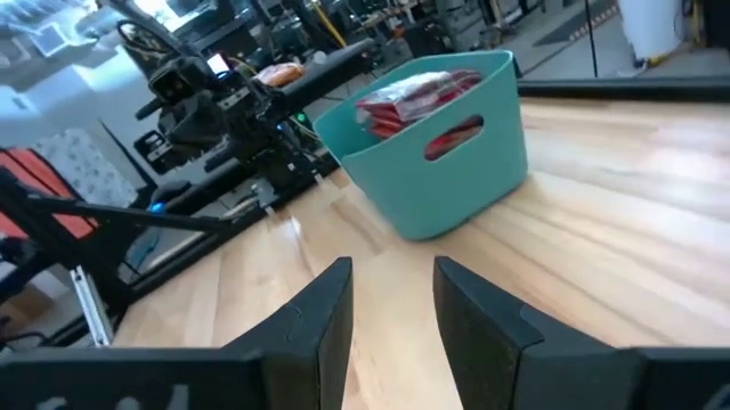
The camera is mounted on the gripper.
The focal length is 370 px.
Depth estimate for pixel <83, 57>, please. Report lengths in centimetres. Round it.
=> 398 cm, roughly.
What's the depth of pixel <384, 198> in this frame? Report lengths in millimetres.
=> 346 mm, roughly.
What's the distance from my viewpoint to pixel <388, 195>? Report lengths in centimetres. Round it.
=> Depth: 34 cm.
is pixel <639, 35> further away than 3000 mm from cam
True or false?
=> False
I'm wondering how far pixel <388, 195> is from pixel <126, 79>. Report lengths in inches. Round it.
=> Close to 198 in.
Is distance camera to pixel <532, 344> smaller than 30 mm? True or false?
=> False
